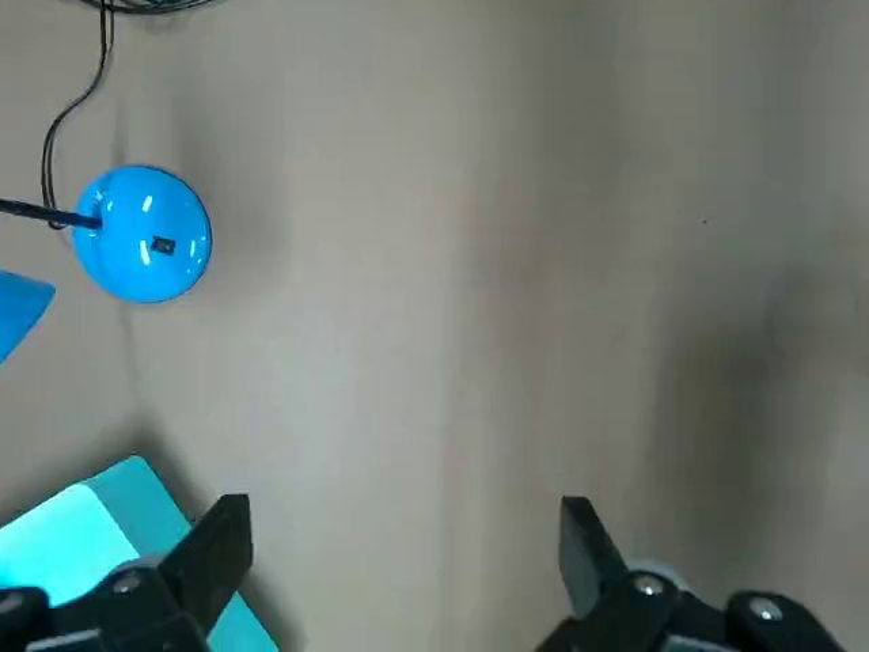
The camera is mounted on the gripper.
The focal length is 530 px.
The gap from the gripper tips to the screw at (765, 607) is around 9 cm.
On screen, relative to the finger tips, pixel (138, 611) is lower.
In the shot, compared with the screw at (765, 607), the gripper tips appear higher.
